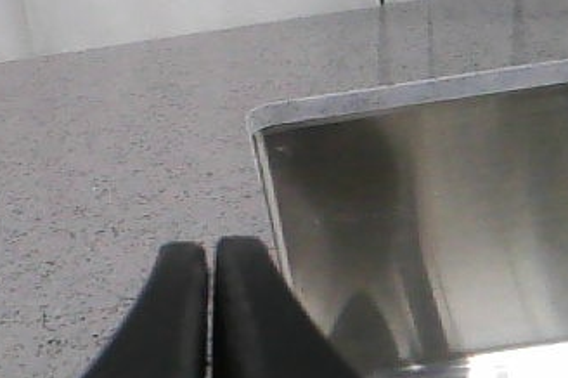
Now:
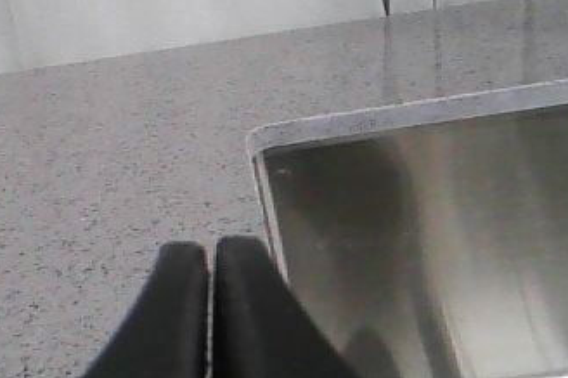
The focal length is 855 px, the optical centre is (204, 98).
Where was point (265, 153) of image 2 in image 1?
[264, 131]
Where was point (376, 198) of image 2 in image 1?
[369, 173]
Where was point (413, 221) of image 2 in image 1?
[404, 195]
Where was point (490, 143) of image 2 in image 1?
[478, 122]
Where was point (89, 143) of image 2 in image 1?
[98, 122]
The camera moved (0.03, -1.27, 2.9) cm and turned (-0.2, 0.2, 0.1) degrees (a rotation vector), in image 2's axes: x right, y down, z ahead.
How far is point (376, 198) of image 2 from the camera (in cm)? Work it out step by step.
Same point in image 1: (369, 173)
Lens distortion: small
Corrected for the turn = (369, 173) rotated by (0.2, -0.2, -0.1) degrees = (366, 170)
Parallax in y = 170 - 198 = -28 px
Pixels from centre = 170 - 98 = 72 px
Depth = (focal length · move down - pixels from centre · move ahead) / parallax = (855 · (-1.27) - 72 · 2.9) / (-28) = (-1085.85 - 208.8) / (-28) = -1294.65 / (-28) = 46.2 cm
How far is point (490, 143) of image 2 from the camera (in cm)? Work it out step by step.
Same point in image 1: (478, 122)
Lens distortion: small
Corrected for the turn = (478, 122) rotated by (0.2, -0.2, -0.1) degrees = (475, 119)
Parallax in y = 119 - 143 = -24 px
Pixels from centre = 119 - 98 = 21 px
Depth = (focal length · move down - pixels from centre · move ahead) / parallax = (855 · (-1.27) - 21 · 2.9) / (-24) = (-1085.85 - 60.9) / (-24) = -1146.75 / (-24) = 47.8 cm
